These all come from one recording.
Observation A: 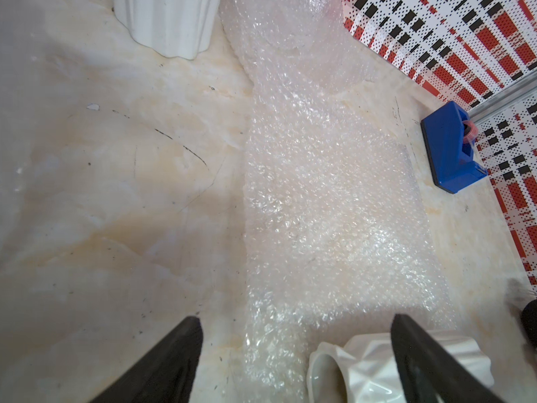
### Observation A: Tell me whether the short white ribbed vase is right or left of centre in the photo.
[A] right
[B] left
B

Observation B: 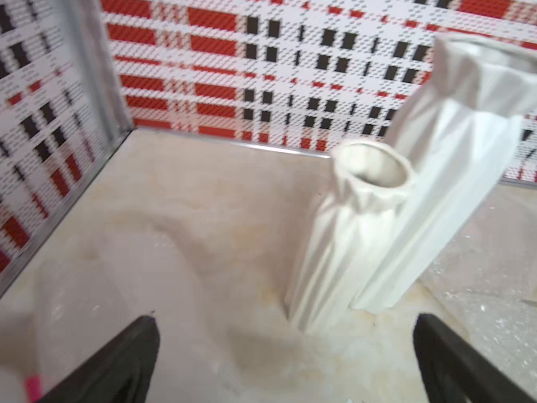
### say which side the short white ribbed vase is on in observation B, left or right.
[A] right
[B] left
A

